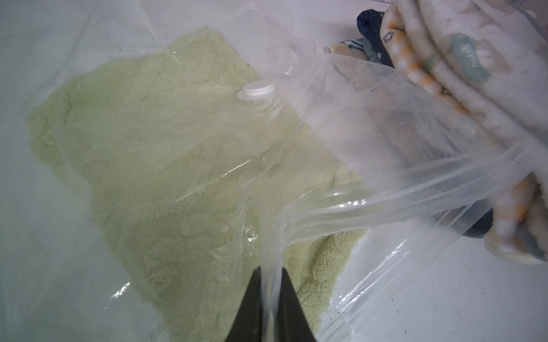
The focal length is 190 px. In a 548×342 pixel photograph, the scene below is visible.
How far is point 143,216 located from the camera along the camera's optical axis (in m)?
0.20

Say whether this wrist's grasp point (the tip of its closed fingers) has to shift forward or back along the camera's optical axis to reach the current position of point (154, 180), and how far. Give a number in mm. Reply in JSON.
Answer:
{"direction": "forward", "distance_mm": 112}

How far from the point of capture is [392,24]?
0.830ft

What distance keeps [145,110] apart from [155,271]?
0.579 ft

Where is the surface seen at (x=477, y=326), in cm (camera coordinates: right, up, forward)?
(24.5, -17.6, 22.7)

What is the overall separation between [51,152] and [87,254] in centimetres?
11.7

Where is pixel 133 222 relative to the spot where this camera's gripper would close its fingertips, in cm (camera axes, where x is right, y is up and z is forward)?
(-14.0, -0.1, 9.9)

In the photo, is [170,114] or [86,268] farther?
[170,114]

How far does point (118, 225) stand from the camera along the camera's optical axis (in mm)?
193

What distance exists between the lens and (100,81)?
9.81 inches

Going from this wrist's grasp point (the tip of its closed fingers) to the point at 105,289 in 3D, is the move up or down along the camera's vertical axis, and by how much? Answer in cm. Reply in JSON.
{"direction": "down", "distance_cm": 5.5}

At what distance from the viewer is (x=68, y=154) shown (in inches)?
8.30

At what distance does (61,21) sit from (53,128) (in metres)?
0.17

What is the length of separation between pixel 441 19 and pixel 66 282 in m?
0.43

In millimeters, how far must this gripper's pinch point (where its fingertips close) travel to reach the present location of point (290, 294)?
23

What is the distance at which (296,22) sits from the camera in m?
0.38

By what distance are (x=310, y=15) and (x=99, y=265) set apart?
51.1 cm

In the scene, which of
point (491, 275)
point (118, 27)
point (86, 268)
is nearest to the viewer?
point (86, 268)

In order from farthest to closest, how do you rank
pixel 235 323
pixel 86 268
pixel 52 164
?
pixel 52 164, pixel 86 268, pixel 235 323

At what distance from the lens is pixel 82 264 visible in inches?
7.11

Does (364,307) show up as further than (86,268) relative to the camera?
Yes

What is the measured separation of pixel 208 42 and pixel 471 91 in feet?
1.10

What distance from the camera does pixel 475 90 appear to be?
19.0cm

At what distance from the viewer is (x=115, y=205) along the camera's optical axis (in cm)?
19.8

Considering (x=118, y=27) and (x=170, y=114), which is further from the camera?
(x=118, y=27)

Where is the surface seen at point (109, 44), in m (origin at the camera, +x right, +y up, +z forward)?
(-0.231, 0.167, 0.273)

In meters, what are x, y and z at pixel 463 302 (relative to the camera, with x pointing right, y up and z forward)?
(0.236, -0.154, 0.234)
